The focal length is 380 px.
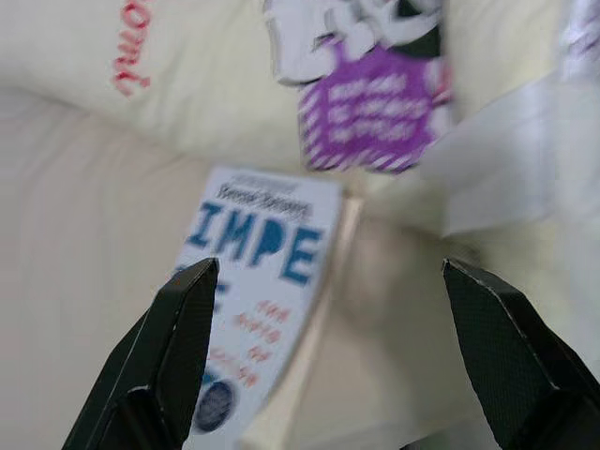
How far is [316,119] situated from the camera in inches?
10.17

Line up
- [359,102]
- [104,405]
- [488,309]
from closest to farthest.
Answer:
[104,405], [488,309], [359,102]

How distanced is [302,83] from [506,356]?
0.219 meters

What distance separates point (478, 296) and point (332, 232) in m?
0.174

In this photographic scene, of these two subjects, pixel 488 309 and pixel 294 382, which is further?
pixel 294 382

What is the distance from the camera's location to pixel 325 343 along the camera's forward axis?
0.857 feet

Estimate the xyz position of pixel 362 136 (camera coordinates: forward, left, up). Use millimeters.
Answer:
(252, -41, 56)

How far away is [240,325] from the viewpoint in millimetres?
258

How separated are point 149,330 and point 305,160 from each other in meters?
0.209

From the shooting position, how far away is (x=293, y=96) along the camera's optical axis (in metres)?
0.260

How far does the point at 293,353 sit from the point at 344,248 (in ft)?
0.263

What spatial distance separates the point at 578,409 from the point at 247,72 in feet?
0.870

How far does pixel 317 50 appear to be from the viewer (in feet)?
0.840

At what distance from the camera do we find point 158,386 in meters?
0.069

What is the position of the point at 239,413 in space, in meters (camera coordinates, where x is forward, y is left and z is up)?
(0.247, 0.040, -0.126)

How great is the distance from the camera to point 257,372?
25.0cm

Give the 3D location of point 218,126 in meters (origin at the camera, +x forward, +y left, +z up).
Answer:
(0.282, 0.061, 0.071)

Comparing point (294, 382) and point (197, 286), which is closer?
point (197, 286)

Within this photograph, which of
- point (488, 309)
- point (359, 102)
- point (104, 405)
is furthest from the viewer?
point (359, 102)

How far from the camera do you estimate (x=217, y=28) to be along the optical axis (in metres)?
0.288

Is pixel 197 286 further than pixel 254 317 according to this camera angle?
No

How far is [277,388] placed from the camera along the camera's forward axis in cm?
25.6

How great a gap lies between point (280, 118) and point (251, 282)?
0.116m
